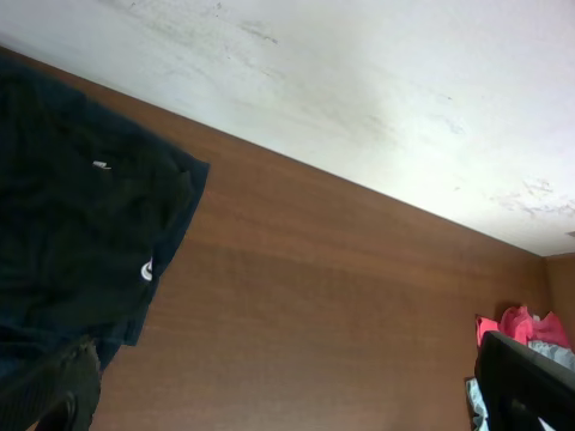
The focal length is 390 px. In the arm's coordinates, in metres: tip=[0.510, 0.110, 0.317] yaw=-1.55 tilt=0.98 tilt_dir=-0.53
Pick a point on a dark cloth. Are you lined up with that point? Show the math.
Dark cloth: at (38, 226)
Going straight down, the gripper lands at: (63, 347)
Error right in the picture ≈ -0.041 m
Error up in the picture ≈ 0.091 m
Picture right, in the arm's axes = (cos(yaw), sin(yaw)) = (cos(-1.55), sin(-1.55)) = (0.021, -1.000)
Picture up, in the arm's axes = (-sin(yaw), cos(yaw)) = (1.000, 0.021)
Move = error right * picture right + error up * picture up = -0.041 * (0.021, -1.000) + 0.091 * (1.000, 0.021) = (0.090, 0.043) m
Target = tip + move = (0.510, 0.110) + (0.090, 0.043) = (0.600, 0.153) m
Length of the move = sqrt(0.090^2 + 0.043^2) = 0.100 m
Lined up (within 0.02 m)? 0.100 >= 0.02, so no
